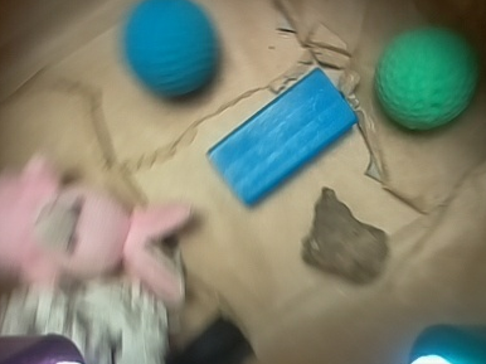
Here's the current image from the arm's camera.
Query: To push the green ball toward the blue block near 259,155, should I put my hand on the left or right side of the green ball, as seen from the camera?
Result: right
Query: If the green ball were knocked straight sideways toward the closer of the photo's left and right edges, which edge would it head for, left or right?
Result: right
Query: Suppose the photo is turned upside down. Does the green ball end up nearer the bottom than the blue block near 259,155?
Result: yes
